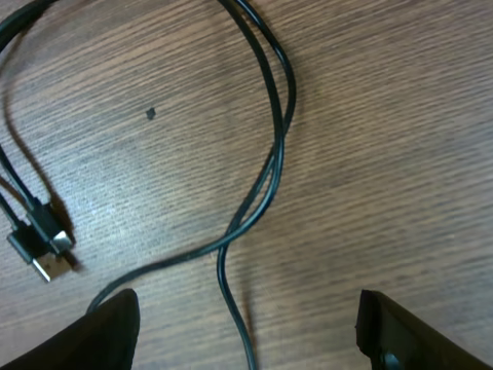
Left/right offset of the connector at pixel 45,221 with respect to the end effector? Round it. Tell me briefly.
About 10cm left.

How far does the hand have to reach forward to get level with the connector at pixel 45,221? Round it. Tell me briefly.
6cm more.

